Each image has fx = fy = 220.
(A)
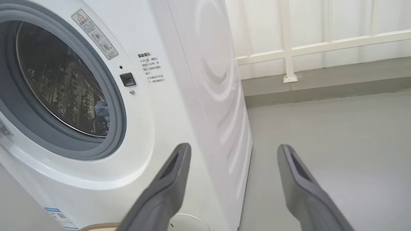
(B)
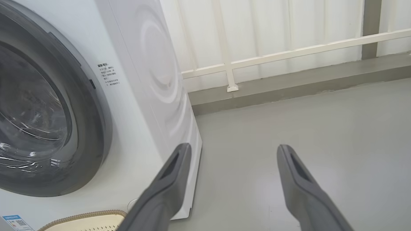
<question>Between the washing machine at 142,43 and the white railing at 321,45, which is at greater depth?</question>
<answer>the white railing</answer>
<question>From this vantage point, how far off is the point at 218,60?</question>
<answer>1227 mm</answer>
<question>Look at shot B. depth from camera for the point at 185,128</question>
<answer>762 mm</answer>
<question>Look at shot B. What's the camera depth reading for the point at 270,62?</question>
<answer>1323 mm</answer>
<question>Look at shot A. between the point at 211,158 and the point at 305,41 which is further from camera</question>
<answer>the point at 305,41</answer>
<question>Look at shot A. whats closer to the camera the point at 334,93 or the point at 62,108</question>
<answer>the point at 62,108</answer>
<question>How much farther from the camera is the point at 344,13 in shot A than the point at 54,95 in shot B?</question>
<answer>385 mm</answer>
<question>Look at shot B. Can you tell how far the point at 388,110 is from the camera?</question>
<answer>849 mm</answer>
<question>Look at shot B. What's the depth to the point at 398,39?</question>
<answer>1148 mm</answer>
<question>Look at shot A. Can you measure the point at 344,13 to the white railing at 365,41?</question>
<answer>156 mm</answer>
